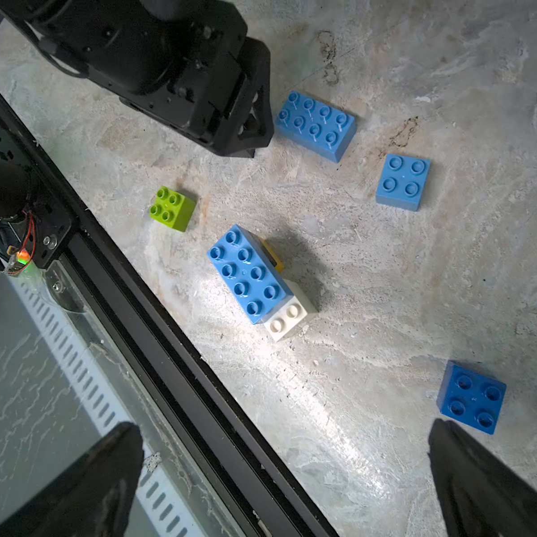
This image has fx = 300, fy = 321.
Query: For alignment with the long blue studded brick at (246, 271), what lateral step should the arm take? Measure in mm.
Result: left 25
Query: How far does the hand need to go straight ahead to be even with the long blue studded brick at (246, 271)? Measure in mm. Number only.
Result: 127
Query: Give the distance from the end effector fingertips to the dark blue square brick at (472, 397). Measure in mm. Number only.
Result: 163
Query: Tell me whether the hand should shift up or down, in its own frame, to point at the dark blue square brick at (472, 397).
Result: down
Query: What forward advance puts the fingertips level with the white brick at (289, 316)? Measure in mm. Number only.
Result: 118
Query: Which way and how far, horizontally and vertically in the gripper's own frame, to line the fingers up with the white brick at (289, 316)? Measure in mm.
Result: right 5, down 41
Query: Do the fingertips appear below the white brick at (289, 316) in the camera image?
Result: yes
